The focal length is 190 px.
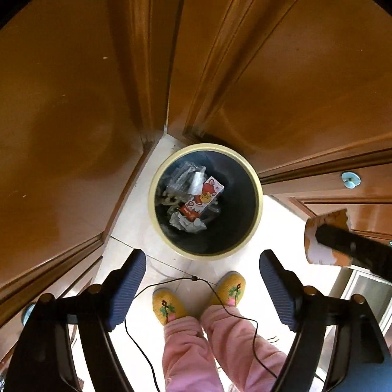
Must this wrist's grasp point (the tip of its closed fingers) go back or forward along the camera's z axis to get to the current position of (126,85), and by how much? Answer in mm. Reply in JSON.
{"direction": "forward", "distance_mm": 39}

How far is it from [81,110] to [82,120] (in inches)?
0.43

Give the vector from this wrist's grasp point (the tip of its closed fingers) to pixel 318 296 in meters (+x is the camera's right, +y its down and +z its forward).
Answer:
(0.052, 0.004, -0.068)

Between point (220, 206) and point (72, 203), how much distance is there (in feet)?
1.385

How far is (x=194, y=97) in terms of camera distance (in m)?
0.294

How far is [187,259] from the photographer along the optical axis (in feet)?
1.918

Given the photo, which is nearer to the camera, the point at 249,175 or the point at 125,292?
the point at 125,292

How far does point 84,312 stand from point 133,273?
0.039 m

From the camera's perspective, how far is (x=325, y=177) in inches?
10.79

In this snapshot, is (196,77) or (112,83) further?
(196,77)

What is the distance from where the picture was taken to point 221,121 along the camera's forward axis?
0.335m

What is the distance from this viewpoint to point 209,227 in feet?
1.758

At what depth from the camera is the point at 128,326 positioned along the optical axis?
0.533m

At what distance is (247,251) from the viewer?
2.045 feet

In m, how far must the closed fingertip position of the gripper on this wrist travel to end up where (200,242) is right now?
0.331

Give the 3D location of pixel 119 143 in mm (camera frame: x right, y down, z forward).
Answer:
(-114, -79, 253)

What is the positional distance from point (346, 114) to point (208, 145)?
0.268 metres

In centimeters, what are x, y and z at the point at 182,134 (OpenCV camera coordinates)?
(-3.7, -16.7, 48.6)

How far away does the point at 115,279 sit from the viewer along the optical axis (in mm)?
81

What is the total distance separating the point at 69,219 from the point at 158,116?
0.276 metres

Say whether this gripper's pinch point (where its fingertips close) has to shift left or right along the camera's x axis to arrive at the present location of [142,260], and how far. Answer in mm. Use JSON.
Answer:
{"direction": "left", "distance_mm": 36}

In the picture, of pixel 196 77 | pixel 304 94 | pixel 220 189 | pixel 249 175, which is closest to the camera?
pixel 304 94

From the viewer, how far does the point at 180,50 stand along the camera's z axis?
0.625ft

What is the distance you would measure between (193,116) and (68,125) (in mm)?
288

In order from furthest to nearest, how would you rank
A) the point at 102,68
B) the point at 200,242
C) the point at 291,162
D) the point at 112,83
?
the point at 200,242
the point at 291,162
the point at 112,83
the point at 102,68

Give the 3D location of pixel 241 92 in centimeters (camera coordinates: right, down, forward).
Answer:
(6.3, -14.7, 23.0)
